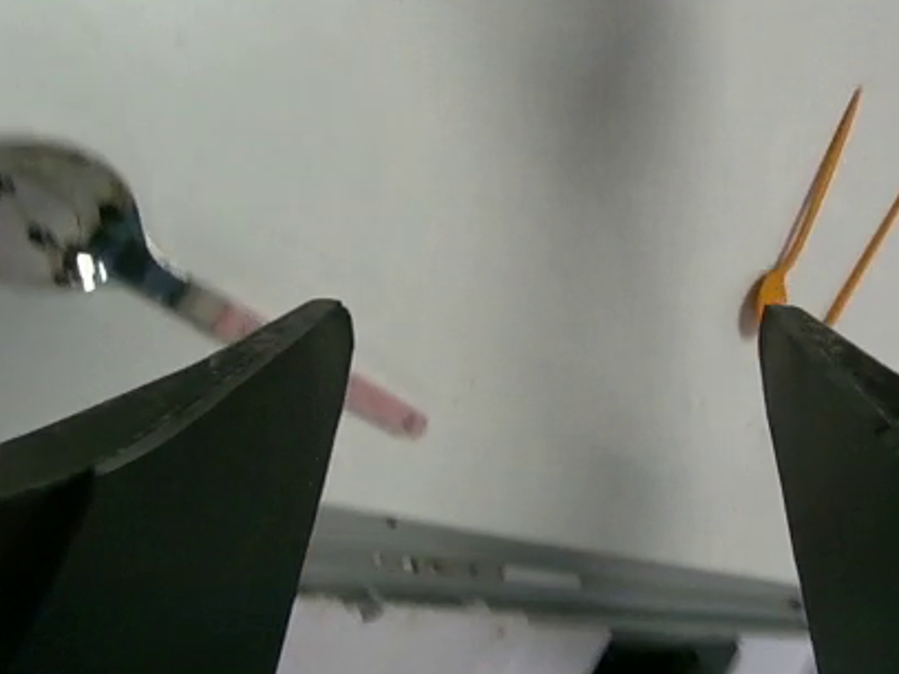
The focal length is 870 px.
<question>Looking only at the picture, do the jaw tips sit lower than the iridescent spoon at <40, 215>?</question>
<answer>yes</answer>
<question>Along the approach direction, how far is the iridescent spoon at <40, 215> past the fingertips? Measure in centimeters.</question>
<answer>6.7 cm</answer>
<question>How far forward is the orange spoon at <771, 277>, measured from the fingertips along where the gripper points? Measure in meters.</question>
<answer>0.245 m</answer>
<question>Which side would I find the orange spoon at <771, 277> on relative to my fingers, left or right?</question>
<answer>right</answer>
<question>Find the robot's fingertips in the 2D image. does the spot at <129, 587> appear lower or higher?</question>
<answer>lower</answer>
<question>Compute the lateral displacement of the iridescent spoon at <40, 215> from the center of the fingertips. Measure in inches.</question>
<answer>5.6 in left</answer>
